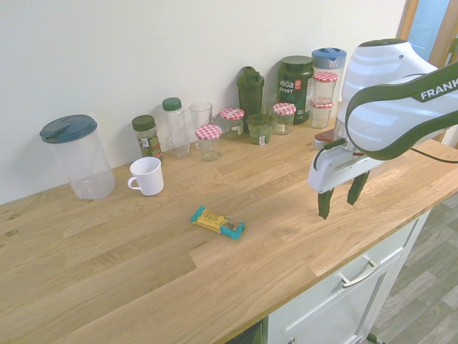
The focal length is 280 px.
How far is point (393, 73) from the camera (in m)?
0.417
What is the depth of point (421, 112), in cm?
31.6
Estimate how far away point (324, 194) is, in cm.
56.4
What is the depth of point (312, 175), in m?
0.519
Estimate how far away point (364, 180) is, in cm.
60.4
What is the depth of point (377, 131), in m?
0.352
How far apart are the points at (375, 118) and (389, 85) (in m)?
0.041
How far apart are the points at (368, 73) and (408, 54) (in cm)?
5.6
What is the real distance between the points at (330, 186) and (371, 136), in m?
0.184
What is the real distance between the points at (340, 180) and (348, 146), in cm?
7.3
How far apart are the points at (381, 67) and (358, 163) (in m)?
0.185
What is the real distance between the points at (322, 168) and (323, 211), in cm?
13.7
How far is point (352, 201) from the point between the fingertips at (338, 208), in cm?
4.0
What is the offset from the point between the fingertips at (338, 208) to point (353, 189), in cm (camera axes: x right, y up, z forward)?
3.2, 4.3, -0.3
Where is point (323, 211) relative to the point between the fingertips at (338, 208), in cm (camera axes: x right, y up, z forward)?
-4.3, 0.0, -3.3
